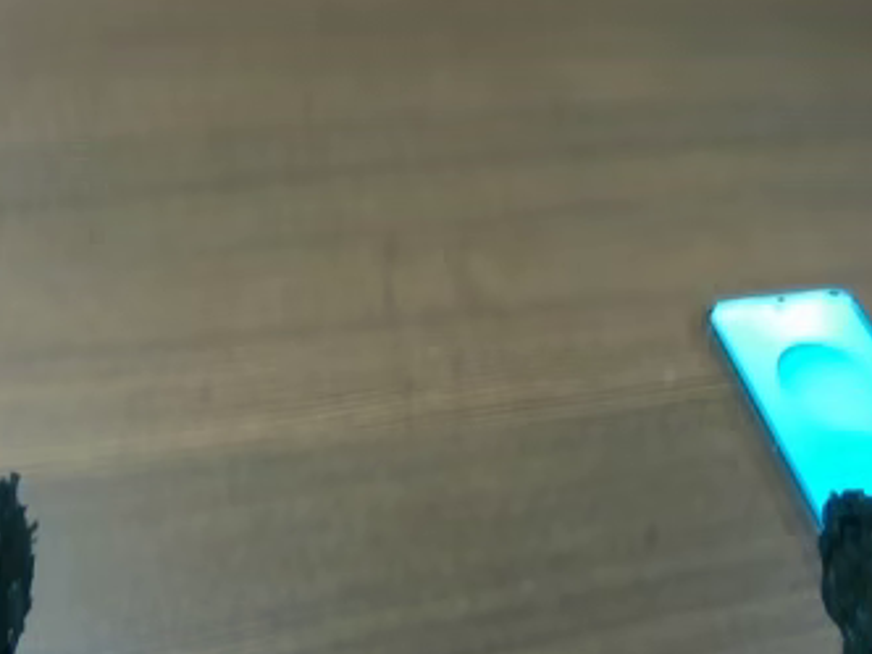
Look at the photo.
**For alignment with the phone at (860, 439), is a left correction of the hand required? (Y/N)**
N

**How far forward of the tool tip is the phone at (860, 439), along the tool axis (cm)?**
roughly 18.3 cm

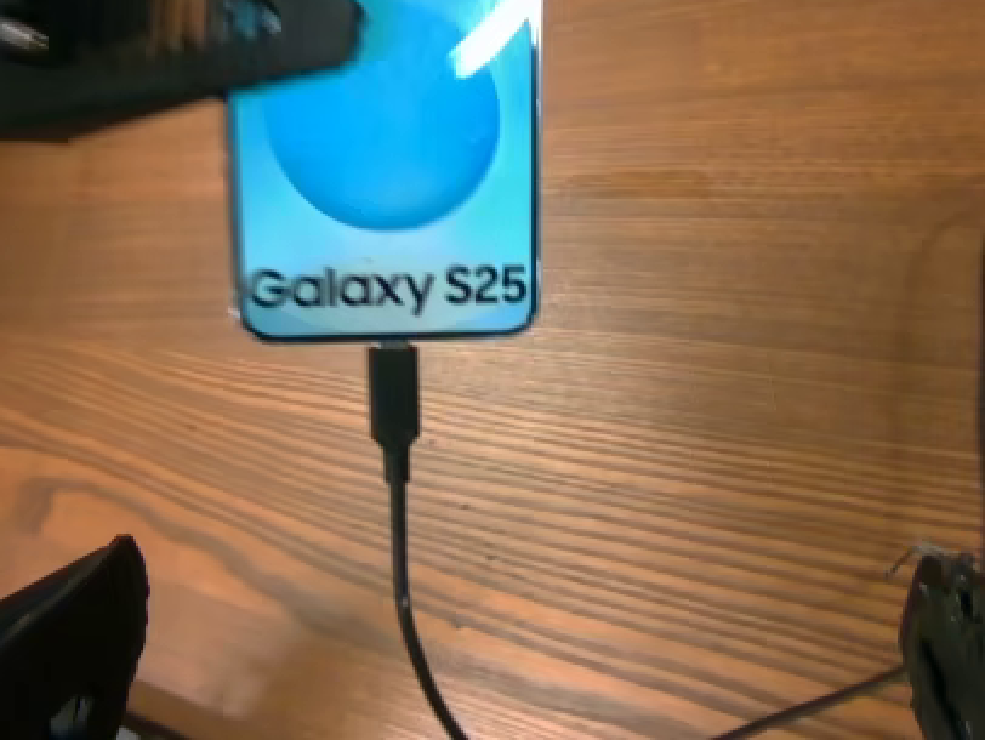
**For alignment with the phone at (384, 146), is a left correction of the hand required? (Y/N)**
Y

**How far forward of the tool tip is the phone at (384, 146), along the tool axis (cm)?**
roughly 10.0 cm

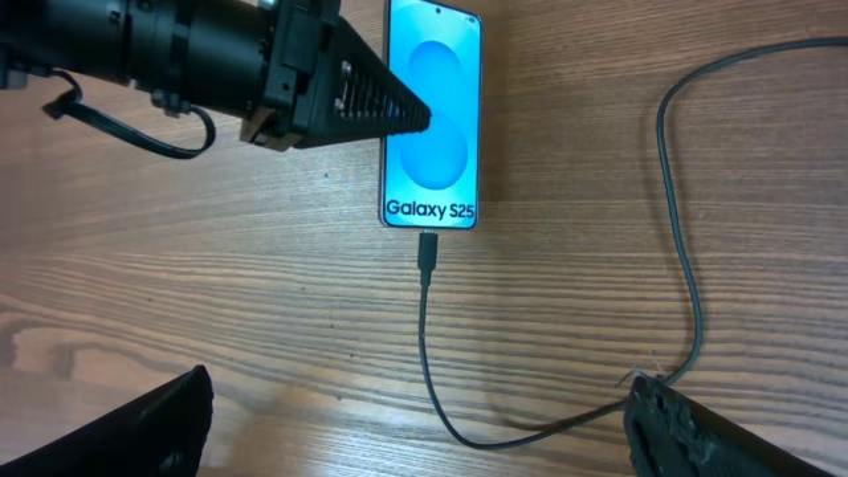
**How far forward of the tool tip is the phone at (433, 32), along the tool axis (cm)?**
roughly 23.2 cm

